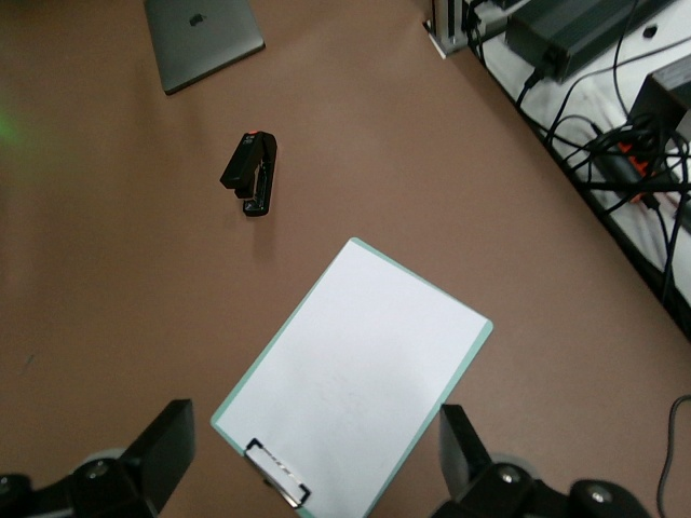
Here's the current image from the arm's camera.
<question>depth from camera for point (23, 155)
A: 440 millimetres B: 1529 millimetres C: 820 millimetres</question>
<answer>C</answer>
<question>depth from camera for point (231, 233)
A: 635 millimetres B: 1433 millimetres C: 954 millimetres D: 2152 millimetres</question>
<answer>A</answer>
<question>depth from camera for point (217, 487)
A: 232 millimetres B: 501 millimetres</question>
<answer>B</answer>
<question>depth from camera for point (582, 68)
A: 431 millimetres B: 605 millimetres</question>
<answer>B</answer>
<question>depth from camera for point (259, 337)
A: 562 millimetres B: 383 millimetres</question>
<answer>A</answer>
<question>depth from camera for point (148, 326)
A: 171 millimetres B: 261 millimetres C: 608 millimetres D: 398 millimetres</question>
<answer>C</answer>
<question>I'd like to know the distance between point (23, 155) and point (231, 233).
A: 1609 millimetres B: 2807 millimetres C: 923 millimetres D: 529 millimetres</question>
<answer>D</answer>
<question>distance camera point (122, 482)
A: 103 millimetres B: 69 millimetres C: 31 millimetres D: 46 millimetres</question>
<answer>A</answer>
